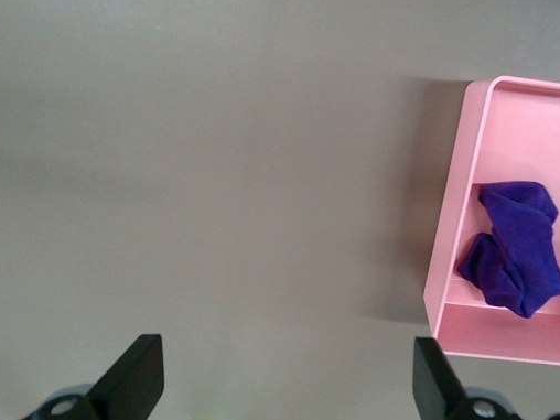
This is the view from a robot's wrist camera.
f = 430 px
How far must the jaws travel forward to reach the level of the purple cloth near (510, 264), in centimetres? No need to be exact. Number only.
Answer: 35
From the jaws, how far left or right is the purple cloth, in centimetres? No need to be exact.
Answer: right: 25
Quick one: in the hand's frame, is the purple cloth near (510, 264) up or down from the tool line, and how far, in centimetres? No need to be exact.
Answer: down: 7
